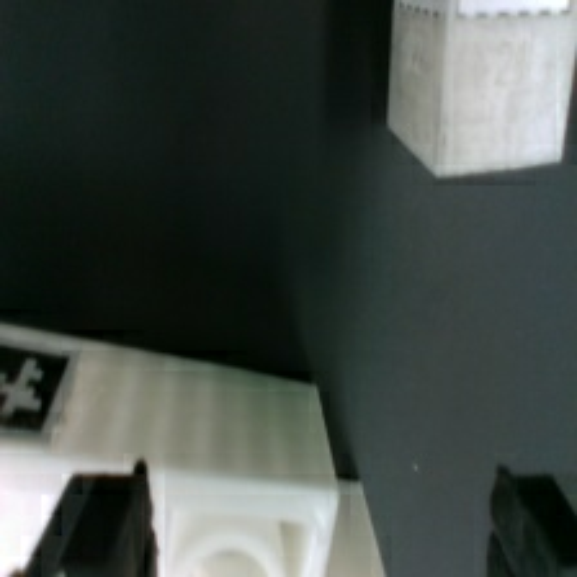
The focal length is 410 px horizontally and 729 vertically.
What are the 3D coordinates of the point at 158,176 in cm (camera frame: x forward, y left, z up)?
(11.0, 3.6, 1.6)

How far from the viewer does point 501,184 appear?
0.417ft

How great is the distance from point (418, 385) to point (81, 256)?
10.8cm

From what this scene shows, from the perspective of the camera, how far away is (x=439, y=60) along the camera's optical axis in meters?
0.09

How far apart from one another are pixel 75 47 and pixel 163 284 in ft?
0.13

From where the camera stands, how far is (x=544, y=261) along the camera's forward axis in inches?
5.36

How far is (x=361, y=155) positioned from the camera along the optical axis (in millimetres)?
118

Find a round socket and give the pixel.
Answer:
(233, 560)

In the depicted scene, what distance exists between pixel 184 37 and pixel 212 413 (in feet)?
0.18

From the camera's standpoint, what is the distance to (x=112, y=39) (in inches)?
3.98

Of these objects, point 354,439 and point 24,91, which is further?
point 354,439

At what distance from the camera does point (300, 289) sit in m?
0.12

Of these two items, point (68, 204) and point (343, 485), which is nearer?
point (68, 204)

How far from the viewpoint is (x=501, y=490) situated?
0.08 metres

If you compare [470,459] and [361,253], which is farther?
[470,459]

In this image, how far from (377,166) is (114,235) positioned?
7.5cm

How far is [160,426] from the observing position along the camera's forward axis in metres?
0.10

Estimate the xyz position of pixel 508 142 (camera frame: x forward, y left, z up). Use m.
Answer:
(0.091, -0.048, 0.018)
